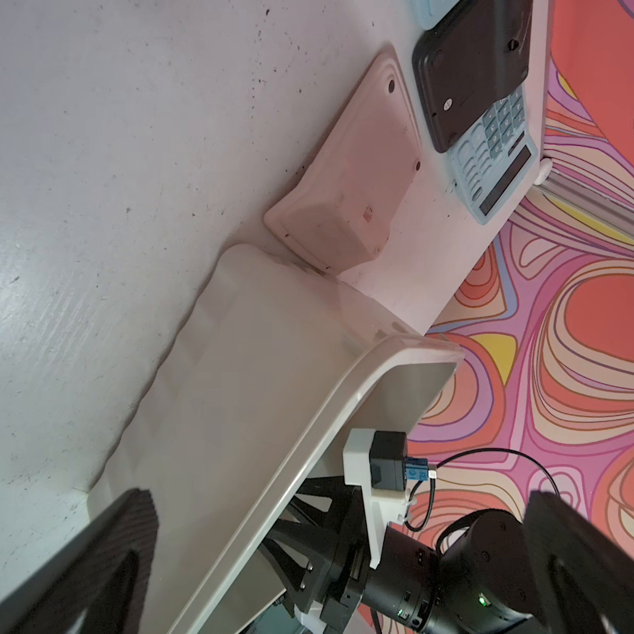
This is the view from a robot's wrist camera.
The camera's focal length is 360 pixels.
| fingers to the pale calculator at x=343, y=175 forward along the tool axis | 20.0 centimeters |
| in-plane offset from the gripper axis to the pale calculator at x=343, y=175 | Left by 1.1 centimeters / up by 5.6 centimeters |
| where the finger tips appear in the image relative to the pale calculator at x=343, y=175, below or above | Below |
